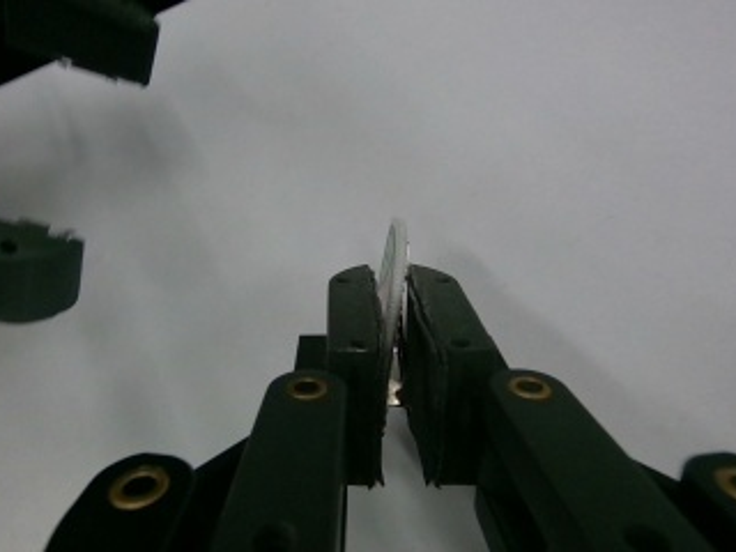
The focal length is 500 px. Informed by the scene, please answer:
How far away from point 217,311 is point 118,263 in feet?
0.137

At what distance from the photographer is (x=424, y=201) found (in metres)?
0.144

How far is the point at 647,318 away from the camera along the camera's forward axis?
11.5 cm

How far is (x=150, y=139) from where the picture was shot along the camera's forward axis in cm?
18.1

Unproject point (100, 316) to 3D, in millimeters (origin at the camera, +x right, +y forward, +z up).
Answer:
(-78, 141, -12)

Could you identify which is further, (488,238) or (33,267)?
(488,238)

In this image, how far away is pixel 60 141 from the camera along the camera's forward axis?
0.191m

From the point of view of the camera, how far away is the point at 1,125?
205 millimetres

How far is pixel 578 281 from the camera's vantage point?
4.82 inches

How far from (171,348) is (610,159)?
13.1cm

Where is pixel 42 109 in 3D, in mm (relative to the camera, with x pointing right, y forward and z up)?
(-139, 205, 71)

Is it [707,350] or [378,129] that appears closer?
[707,350]

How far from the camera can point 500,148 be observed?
0.149 m

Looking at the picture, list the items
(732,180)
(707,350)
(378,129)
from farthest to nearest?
(378,129), (732,180), (707,350)

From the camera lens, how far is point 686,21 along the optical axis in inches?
6.50

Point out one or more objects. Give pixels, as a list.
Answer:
- thin small disc (394,244)

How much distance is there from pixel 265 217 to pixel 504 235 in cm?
7.0

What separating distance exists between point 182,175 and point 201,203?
1.6 cm
